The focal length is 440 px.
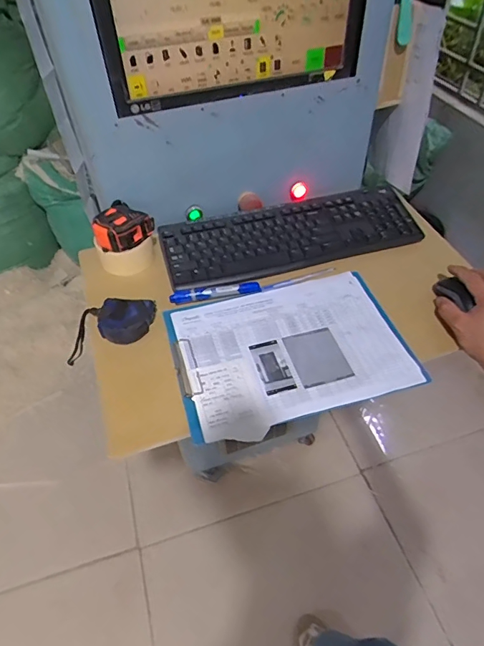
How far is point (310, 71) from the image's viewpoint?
26.59 inches

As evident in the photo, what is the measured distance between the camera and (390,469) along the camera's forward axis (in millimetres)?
1639

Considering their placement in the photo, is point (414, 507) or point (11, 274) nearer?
point (414, 507)

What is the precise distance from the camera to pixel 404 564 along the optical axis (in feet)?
4.811

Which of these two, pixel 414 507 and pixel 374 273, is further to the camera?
pixel 414 507

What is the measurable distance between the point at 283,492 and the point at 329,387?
3.844ft

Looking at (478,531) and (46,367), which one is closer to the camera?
(478,531)

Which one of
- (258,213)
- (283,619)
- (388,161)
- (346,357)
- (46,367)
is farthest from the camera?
(46,367)

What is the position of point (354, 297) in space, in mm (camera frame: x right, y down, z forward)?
(173, -39, 680)

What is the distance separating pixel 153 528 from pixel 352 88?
143.2 cm

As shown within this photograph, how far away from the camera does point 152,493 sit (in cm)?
154.4

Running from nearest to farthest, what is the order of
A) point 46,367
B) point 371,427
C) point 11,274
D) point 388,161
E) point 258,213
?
point 258,213 < point 388,161 < point 371,427 < point 46,367 < point 11,274

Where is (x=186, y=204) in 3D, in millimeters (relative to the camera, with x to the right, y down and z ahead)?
(-97, -207, 770)

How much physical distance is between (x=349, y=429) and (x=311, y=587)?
0.561 m

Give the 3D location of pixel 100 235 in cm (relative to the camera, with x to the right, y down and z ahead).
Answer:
(-21.7, -13.3, 67.4)

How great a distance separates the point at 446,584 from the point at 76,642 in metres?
1.210

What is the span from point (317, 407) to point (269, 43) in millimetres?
516

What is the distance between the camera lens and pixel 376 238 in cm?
75.6

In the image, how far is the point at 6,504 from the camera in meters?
1.668

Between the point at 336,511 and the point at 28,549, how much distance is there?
3.667ft

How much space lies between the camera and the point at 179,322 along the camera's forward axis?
65.3 cm

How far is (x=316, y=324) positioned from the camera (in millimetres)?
653

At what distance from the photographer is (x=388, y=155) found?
0.875 metres
